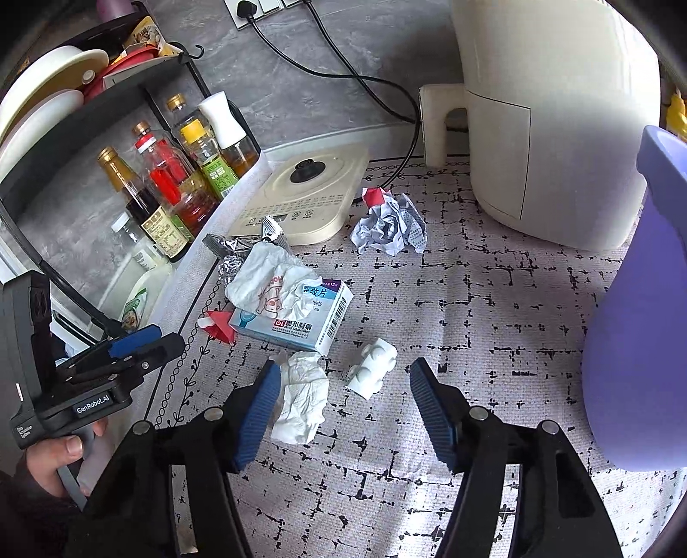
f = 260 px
further back: the white wad at x=372, y=366 or the spot at pixel x=285, y=140 - the spot at pixel x=285, y=140
deeper of the medicine box at x=296, y=319 and the spot at pixel x=254, y=441 - the medicine box at x=296, y=319
d(the medicine box at x=296, y=319, the white wad at x=372, y=366) - 75 mm
the spot at pixel x=523, y=247 / the spot at pixel x=405, y=184 distance - 177 mm
proximity winner the spot at pixel x=120, y=320 vs the spot at pixel x=523, y=247 - the spot at pixel x=523, y=247
point-to-point distance the spot at pixel x=254, y=441–the spot at pixel x=134, y=375 - 119 mm
the spot at pixel x=317, y=320 distance to camera - 209 mm
